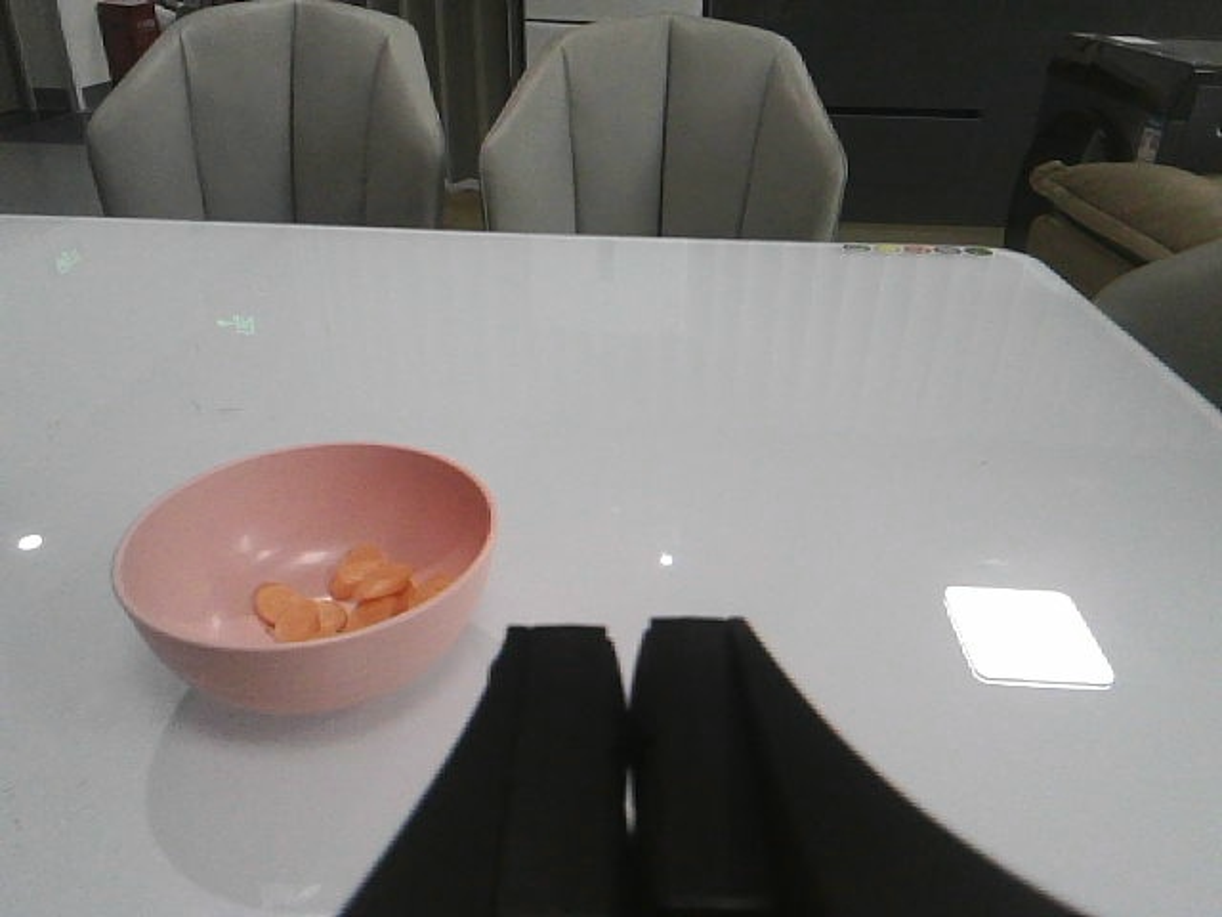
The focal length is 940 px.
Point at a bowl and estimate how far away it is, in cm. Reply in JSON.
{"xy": [273, 516], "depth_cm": 40.4}
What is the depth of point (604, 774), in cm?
8.8
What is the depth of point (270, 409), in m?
0.56
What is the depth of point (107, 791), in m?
0.32
